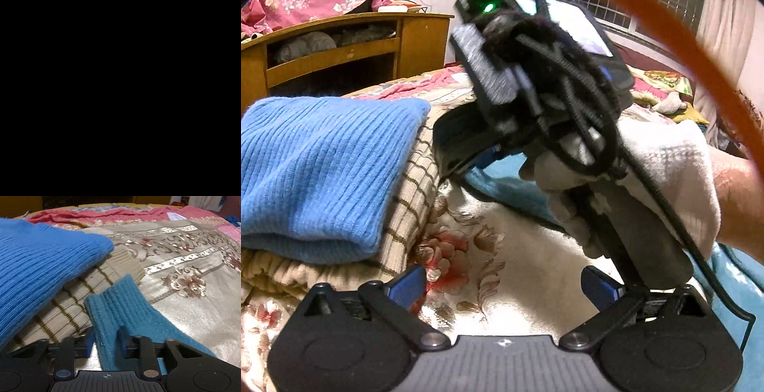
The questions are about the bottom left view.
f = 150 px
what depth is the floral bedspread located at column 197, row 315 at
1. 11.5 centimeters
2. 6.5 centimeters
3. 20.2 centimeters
3
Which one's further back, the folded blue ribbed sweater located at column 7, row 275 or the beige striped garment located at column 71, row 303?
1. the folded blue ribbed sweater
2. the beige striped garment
2
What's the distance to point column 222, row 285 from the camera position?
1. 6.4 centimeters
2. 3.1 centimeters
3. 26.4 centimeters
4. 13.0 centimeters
3
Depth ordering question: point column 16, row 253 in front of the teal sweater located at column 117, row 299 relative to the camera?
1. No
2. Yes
2
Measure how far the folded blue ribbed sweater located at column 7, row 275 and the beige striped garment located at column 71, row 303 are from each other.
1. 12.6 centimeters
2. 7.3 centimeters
2
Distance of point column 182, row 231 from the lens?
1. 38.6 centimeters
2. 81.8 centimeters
1
